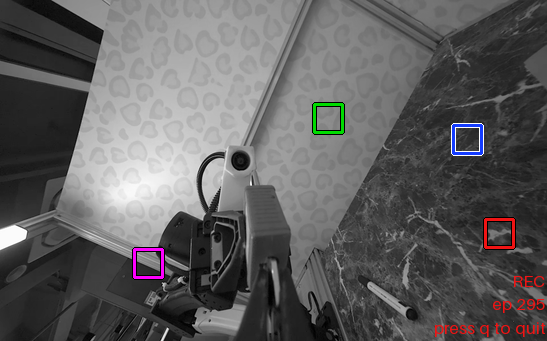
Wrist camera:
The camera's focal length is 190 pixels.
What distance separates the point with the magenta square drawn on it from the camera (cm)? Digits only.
71.2
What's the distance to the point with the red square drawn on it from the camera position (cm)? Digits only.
24.8
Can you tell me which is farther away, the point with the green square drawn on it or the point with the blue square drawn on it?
point with the green square drawn on it
